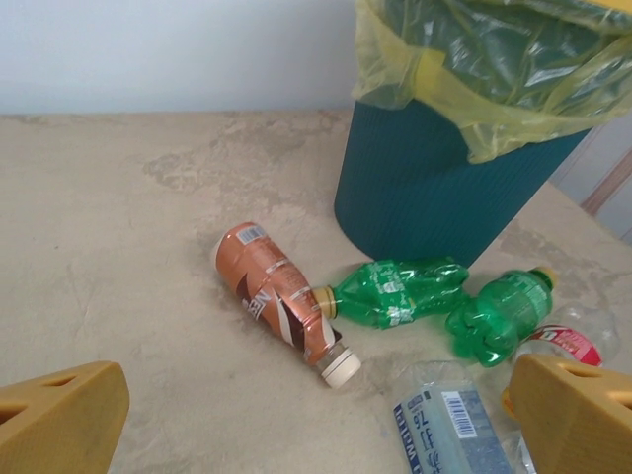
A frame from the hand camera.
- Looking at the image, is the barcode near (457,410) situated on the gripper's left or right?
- Should be right.
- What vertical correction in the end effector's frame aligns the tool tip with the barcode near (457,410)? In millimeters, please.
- It's 162mm down in the gripper's frame.
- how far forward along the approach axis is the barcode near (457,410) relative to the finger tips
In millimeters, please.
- The barcode near (457,410): 123mm.
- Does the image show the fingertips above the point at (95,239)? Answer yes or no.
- No.
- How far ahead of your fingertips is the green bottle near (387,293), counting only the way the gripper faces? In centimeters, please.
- 23.5cm or so.
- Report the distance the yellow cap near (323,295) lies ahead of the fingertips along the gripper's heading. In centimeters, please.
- 22.9cm.
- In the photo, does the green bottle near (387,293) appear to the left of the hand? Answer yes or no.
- No
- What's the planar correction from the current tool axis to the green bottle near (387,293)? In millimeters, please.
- You'd move 69mm to the right and 139mm down.
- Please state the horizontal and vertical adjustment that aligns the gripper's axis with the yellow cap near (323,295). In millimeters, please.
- It's 8mm to the right and 137mm down.
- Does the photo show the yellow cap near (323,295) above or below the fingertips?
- In the photo, the yellow cap near (323,295) is above the fingertips.
